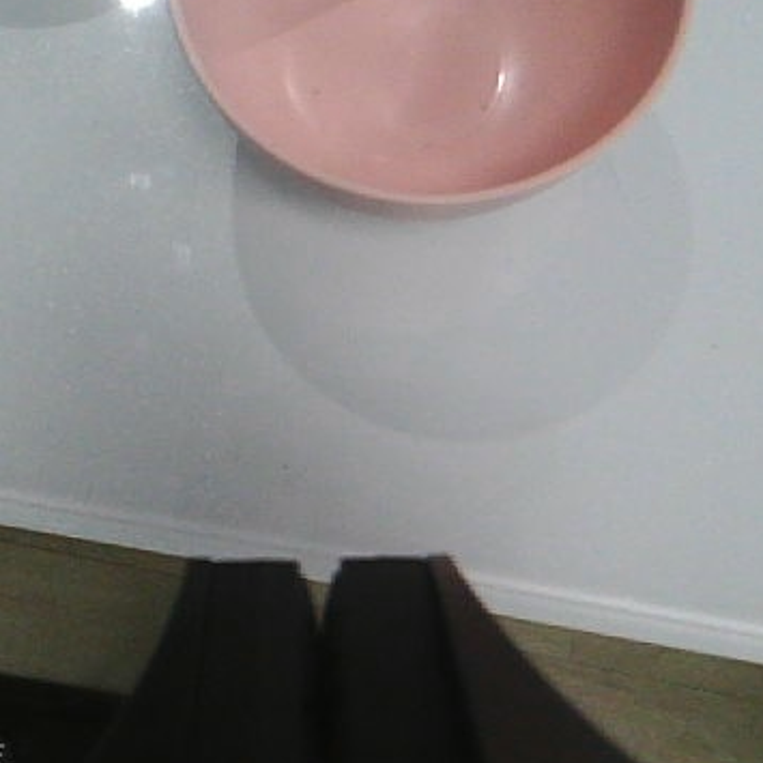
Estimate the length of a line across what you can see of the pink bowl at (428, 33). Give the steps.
True span ≈ 12.8 cm
Opposite edges: (181, 34), (680, 34)
Apparent span = 680 - 181 = 499 px
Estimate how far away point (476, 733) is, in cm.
7.9
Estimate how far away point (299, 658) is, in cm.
9.1
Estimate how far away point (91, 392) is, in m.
0.303
